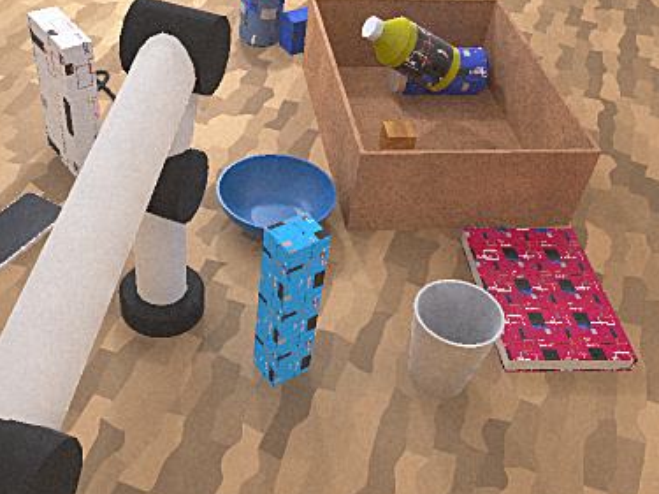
Could you estimate how far the bowl at 275,190 is from the camera? Approx. 40.3 inches
Can you see whether the cube at 398,136 or the cup at 454,322 is farther from the camera? The cube
Work out whether pixel 333,201 or pixel 27,64 is the more distant one. Pixel 27,64
Distance of pixel 25,218 from the lens? Approx. 36.5 inches
